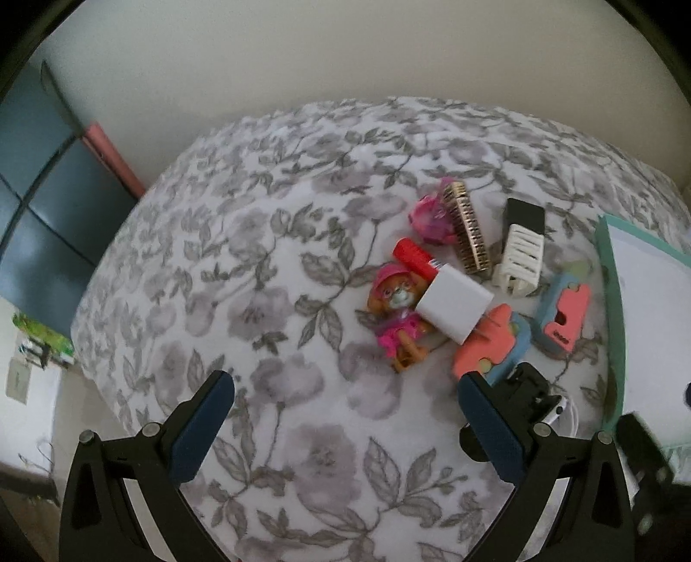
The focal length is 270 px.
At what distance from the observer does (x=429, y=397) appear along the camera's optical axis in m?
0.176

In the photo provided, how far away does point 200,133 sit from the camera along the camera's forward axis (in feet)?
2.141

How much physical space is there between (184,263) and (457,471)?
38.2cm

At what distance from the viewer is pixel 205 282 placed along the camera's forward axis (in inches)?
11.21

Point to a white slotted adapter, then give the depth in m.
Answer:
(521, 257), 0.160 m

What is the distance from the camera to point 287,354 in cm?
21.8

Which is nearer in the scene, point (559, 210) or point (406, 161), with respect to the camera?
point (559, 210)

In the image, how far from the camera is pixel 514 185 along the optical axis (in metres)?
0.241

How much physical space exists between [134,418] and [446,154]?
50.9cm

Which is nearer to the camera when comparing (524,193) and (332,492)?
(332,492)

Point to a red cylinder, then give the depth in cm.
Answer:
(413,255), 20.8 cm

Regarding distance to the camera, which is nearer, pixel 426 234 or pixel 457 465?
pixel 457 465

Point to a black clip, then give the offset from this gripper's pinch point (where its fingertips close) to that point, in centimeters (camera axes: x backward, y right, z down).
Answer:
(529, 391), offset (-0.5, 12.3, 2.8)

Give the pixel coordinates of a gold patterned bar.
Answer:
(469, 234)

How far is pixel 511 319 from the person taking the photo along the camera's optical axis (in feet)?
0.548

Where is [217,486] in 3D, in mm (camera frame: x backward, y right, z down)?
(-172, -113, 169)

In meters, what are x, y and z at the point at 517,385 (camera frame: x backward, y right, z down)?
(-0.142, 0.115, 0.059)

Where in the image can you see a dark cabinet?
(39, 208)

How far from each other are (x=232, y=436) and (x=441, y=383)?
0.586ft

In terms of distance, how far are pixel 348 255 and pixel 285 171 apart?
19.5 cm

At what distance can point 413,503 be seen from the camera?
0.141 m

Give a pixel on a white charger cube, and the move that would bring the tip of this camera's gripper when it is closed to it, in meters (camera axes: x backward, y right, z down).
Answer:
(454, 303), offset (-0.034, 0.073, -0.031)

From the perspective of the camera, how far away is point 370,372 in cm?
19.5
